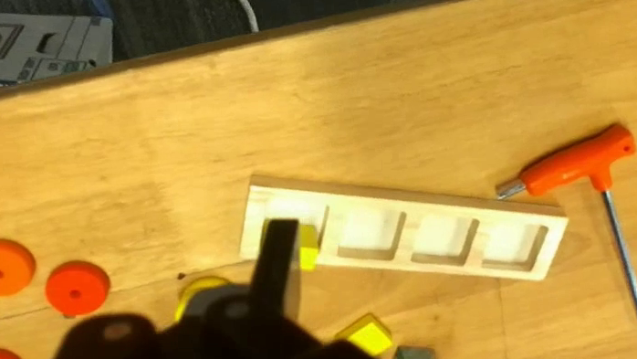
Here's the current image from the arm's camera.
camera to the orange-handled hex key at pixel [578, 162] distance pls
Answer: About 42.0 cm
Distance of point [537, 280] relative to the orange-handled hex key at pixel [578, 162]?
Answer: About 10.5 cm
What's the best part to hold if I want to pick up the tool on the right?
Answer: Its orange handle
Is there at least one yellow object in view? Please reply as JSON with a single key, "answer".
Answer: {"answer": "yes"}
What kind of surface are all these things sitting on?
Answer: A light wooden tabletop
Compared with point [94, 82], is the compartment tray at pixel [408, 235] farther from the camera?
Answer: Yes
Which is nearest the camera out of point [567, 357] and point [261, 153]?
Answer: Point [261, 153]
